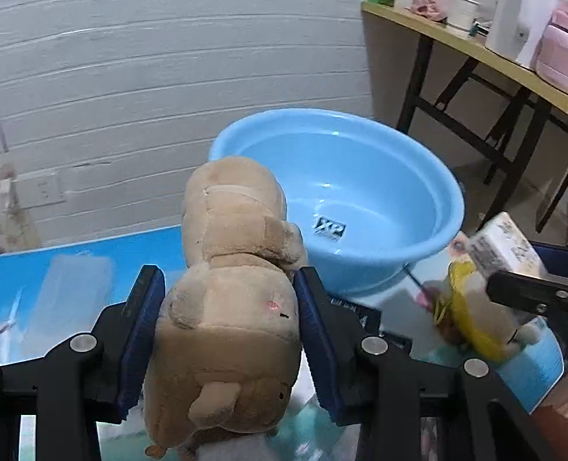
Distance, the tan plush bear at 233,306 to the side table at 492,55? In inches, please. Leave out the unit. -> 26.7
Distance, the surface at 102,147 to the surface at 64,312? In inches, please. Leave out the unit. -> 23.0
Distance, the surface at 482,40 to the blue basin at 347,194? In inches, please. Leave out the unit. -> 21.7
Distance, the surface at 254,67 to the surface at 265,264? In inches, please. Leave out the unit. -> 29.8
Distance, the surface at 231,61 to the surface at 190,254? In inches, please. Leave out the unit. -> 28.5
